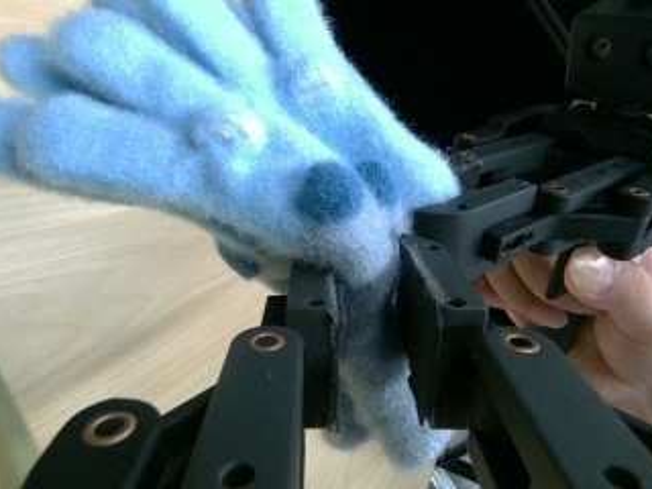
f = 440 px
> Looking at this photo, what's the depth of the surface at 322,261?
approx. 3.5 inches
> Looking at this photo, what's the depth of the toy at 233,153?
approx. 3.3 inches
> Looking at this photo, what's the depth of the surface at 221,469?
approx. 1.7 inches
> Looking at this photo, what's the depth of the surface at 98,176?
approx. 3.0 inches
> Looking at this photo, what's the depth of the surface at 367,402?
approx. 3.5 inches
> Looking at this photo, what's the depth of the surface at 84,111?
approx. 3.1 inches
